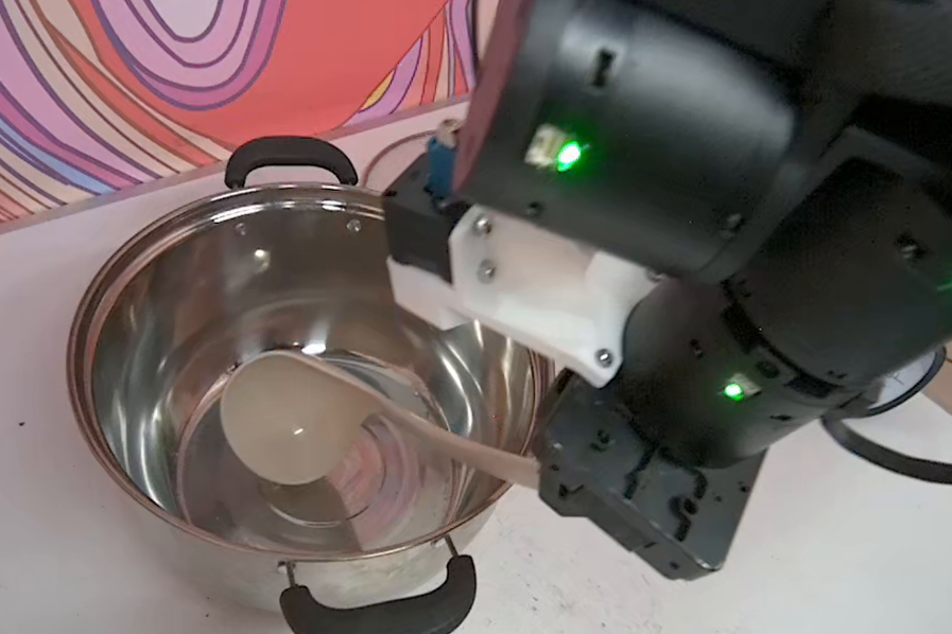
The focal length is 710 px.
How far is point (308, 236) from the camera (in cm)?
47.8
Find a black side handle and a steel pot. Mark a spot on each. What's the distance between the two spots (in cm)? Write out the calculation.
Black side handle: at (288, 148), depth ~ 48.6 cm
Steel pot: at (253, 273), depth ~ 46.9 cm
Offset in the image plane ~ 8.4 cm
Depth offset = 48.6 - 46.9 = 1.7 cm
Total distance = sqrt(offset in the image plane**2 + depth offset**2) = sqrt(8.4**2 + 1.7**2) = 8.6 cm
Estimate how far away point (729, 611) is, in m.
0.470
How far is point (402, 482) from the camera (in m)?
0.483
